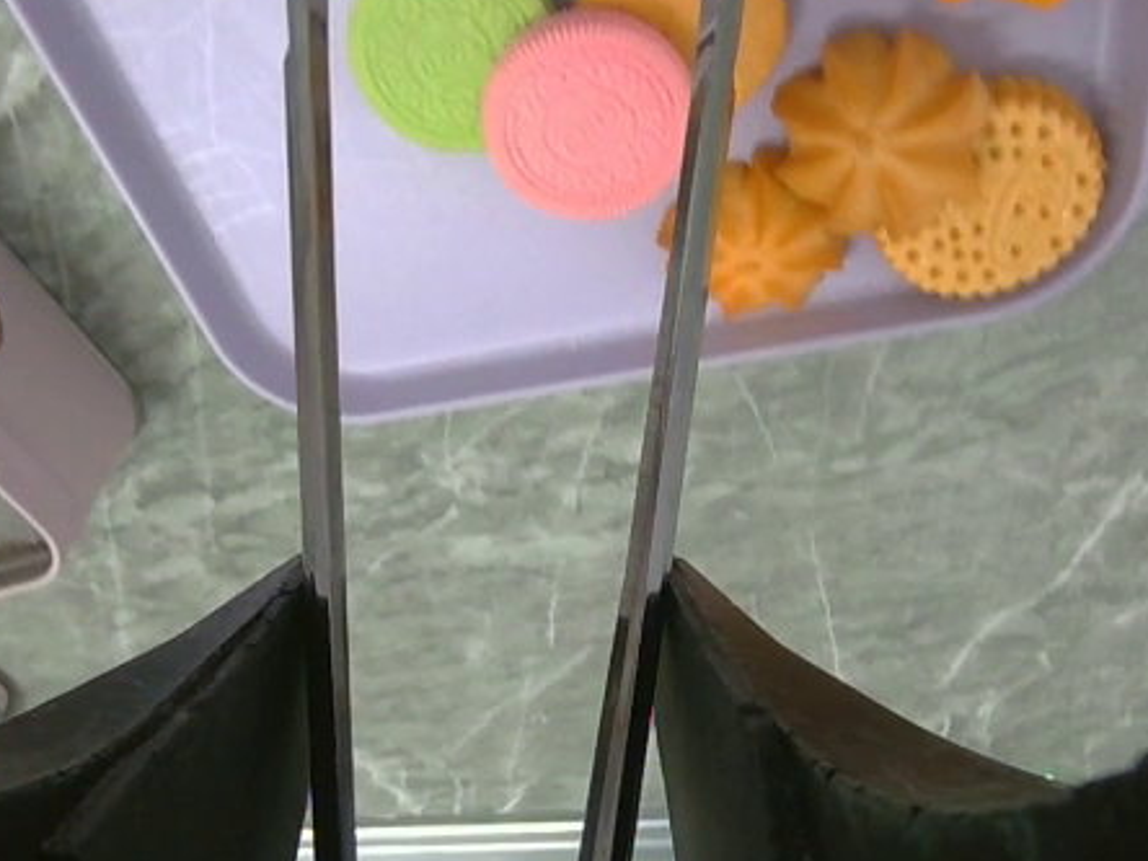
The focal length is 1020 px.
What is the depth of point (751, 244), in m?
0.23
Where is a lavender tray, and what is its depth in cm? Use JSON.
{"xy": [197, 226], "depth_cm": 24.9}
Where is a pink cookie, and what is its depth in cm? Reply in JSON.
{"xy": [583, 109], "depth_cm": 20.6}
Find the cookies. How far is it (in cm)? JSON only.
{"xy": [893, 125], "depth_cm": 19.9}
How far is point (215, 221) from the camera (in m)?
0.25
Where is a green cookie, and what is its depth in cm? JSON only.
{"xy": [446, 42], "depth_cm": 20.6}
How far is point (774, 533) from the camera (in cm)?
31.3
